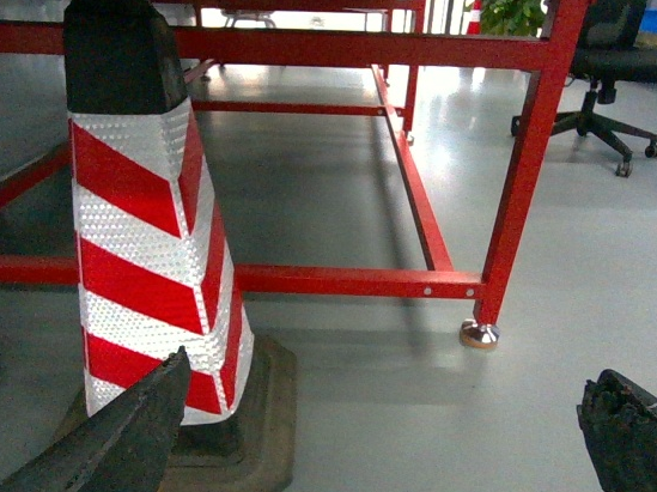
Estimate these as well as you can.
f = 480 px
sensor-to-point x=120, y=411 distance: 7.9cm
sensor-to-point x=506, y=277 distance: 89.2cm
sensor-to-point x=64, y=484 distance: 6.5cm
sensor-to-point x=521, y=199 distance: 80.4cm
